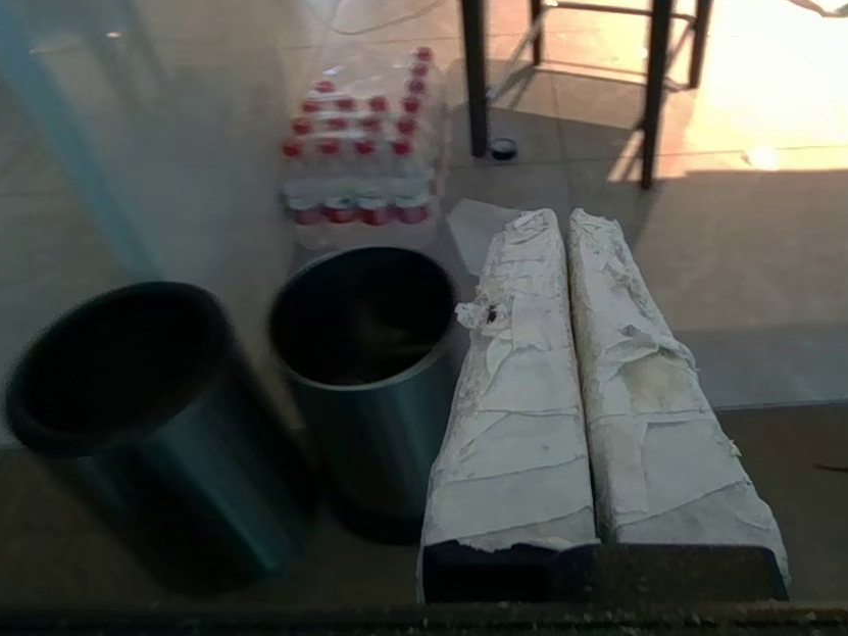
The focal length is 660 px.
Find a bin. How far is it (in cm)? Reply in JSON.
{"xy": [187, 430], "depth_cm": 60.0}
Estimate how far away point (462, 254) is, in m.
1.17
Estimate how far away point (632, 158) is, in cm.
135.7
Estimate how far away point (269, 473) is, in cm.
72.2
